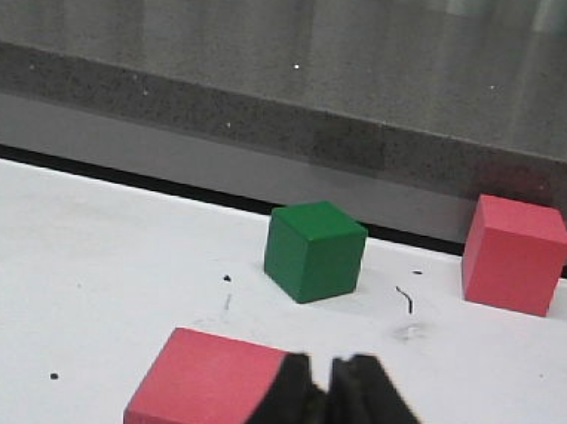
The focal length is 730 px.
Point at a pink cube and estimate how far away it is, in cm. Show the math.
Pixel: (520, 240)
Edges: (504, 306), (527, 204)
Span in pixels = sqrt((527 - 504)**2 + (306 - 204)**2) = 105 px
Real span ~ 7.8 cm
Distance = focal length * real span / span in pixels = 730 * 7.8 / 105 = 54.2 cm
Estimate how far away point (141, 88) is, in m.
0.559
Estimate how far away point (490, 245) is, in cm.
49.9
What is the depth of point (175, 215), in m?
0.559
